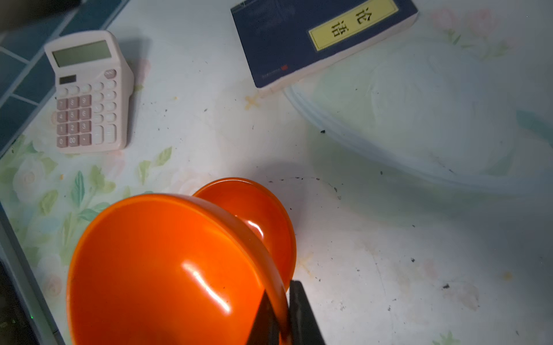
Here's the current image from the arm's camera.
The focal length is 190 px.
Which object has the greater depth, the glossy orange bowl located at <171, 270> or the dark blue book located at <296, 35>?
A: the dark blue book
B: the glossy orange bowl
A
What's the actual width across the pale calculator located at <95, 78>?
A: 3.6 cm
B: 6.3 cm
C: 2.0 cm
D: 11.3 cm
D
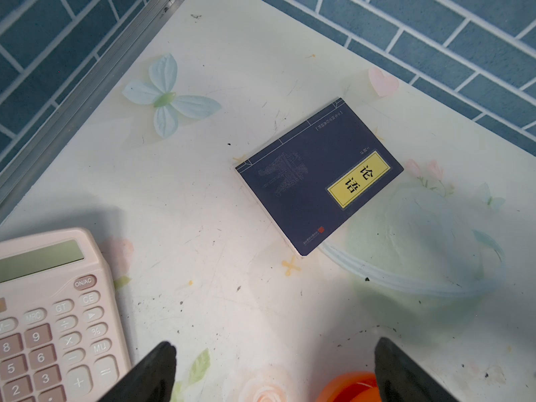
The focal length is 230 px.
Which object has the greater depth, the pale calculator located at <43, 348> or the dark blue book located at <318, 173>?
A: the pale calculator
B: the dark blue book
B
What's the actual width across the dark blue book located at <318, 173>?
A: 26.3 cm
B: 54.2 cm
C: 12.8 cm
C
